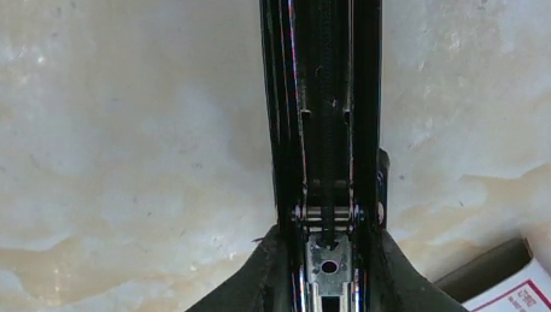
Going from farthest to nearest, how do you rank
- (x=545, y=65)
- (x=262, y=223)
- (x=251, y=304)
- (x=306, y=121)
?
(x=262, y=223) > (x=545, y=65) > (x=306, y=121) > (x=251, y=304)

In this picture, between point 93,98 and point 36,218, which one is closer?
point 93,98

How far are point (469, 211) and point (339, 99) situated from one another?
7.7 cm

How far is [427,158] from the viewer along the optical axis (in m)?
0.151

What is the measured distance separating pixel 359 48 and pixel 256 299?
0.173 ft

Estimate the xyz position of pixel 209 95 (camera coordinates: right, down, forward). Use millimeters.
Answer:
(-17, -16, 141)

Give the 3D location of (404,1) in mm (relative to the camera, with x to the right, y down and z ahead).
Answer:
(32, -38, 126)

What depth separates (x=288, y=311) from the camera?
0.123 m

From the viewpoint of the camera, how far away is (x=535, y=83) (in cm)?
13.7

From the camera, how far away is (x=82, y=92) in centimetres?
14.2

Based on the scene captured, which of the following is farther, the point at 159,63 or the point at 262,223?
the point at 262,223

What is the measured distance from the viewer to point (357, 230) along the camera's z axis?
0.409 ft

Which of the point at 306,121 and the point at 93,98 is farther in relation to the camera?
the point at 93,98

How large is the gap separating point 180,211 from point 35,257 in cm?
5.1

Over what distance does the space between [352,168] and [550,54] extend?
0.065m

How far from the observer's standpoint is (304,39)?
0.335 ft

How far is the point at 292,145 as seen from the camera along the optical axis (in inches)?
4.53

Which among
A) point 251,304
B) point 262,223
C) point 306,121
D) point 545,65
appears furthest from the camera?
point 262,223

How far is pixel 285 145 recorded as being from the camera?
0.378 feet

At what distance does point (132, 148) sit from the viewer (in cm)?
15.1

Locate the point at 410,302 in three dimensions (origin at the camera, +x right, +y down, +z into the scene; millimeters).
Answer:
(24, 26, 89)

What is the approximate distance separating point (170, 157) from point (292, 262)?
1.85 inches

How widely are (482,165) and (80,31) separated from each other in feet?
0.381
